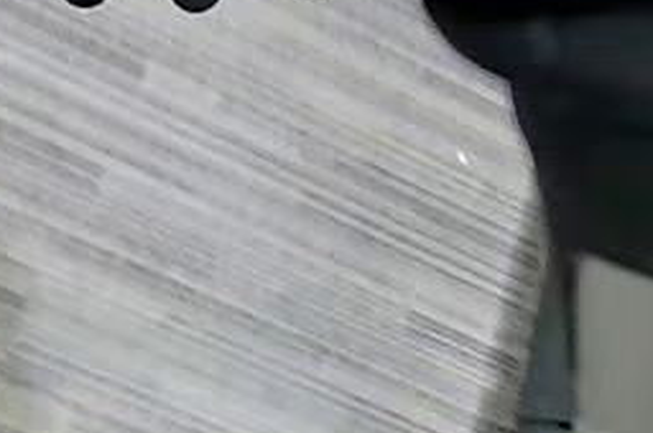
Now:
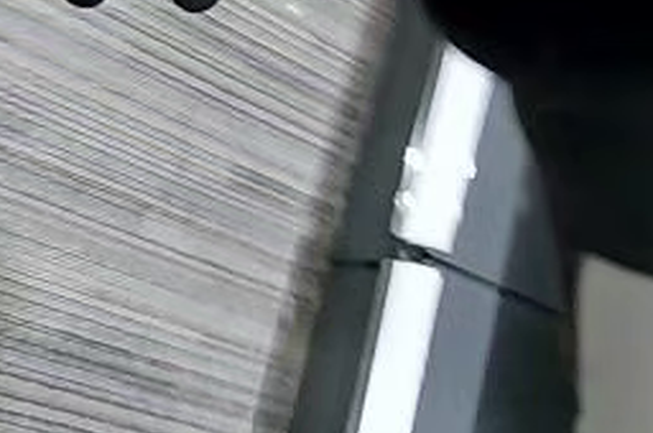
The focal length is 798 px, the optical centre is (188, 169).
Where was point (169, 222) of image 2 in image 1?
[347, 368]
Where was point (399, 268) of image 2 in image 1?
out of view
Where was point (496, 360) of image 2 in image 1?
out of view
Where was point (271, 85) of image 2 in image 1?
[446, 233]
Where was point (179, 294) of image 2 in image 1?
out of view
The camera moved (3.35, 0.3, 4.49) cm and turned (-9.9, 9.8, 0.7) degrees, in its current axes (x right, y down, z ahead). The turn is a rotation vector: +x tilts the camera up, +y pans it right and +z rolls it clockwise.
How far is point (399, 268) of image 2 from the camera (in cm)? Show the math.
Match in image 1: out of view, so can't triangulate
Depth ≈ 59.4 cm
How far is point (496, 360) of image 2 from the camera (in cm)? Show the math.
Match in image 1: out of view, so can't triangulate
Depth ≈ 62.3 cm
